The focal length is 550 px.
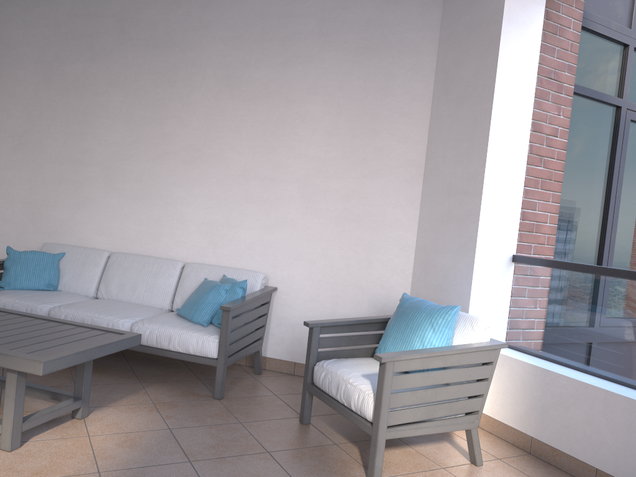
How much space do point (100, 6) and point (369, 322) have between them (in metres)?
3.54

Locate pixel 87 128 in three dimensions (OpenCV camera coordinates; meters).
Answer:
(-1.97, -0.94, 4.70)

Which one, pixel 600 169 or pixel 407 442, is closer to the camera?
pixel 407 442

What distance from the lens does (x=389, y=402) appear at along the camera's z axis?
2.57 metres

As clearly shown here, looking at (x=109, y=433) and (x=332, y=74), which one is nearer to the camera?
(x=109, y=433)

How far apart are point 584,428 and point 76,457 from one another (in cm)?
250

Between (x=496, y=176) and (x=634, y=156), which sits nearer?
(x=496, y=176)

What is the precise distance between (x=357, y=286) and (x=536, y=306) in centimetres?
124

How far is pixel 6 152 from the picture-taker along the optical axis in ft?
16.2

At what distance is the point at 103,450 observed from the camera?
103 inches

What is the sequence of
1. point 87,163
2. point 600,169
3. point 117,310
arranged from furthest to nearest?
point 87,163
point 600,169
point 117,310

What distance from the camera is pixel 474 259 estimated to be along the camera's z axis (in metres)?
3.41

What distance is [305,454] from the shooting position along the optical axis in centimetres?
280

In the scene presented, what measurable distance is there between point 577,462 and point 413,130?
2305 millimetres

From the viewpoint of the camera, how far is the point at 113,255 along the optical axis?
4.40 metres

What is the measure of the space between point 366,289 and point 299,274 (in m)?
0.53

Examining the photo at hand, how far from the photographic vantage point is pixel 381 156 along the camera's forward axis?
399 centimetres

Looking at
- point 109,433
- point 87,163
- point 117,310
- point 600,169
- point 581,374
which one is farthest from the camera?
point 87,163

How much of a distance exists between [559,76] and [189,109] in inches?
108

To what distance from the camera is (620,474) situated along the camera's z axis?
8.73 ft

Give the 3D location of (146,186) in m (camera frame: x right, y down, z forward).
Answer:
(-1.41, -0.43, 4.54)

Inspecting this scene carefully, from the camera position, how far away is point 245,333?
12.2ft

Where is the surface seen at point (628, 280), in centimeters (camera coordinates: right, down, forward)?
(164, 22, 291)
